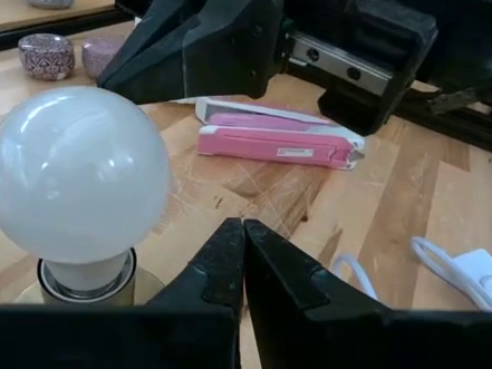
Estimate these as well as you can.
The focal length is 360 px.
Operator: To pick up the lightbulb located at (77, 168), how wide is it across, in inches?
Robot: Looks like 2.1 inches.
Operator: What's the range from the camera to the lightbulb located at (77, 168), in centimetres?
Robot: Depth: 9.7 centimetres.
